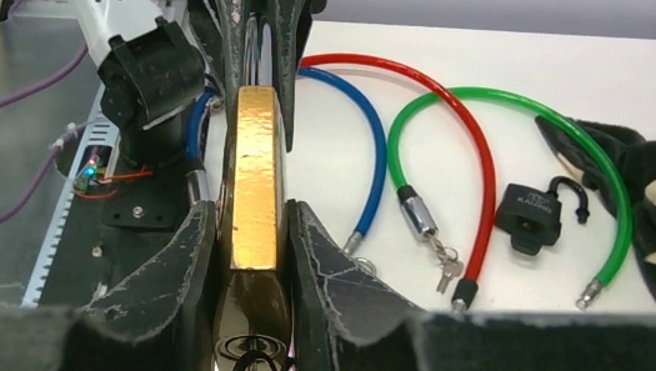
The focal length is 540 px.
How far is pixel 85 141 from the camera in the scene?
1.810 ft

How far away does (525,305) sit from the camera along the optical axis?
500 mm

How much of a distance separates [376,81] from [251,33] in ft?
1.710

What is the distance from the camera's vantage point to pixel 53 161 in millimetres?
528

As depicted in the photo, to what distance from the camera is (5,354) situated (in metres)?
0.031

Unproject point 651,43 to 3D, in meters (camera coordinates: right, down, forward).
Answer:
(0.457, -0.205, 0.816)

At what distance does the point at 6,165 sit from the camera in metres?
0.518

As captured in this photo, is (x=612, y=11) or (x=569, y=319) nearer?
(x=569, y=319)

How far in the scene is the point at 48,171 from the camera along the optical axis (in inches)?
20.41

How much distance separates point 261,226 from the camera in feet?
0.341

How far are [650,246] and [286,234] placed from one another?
1.687 feet

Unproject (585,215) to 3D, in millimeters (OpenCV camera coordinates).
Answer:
(251, 28, 569)

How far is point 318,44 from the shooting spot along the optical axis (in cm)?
72.2

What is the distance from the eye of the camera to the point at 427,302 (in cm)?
48.8

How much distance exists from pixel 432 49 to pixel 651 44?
32.5 cm

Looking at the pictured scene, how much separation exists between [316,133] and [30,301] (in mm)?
335

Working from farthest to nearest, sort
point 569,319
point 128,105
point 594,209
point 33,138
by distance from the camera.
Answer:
1. point 594,209
2. point 33,138
3. point 128,105
4. point 569,319

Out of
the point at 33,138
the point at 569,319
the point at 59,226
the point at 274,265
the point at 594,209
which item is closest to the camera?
the point at 569,319

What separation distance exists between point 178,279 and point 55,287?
411 millimetres

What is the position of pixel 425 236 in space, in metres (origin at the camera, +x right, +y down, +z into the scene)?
(0.088, 0.047, 0.523)

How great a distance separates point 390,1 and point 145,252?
52.1 cm

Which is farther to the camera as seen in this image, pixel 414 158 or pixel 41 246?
pixel 414 158

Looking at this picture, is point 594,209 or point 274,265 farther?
point 594,209
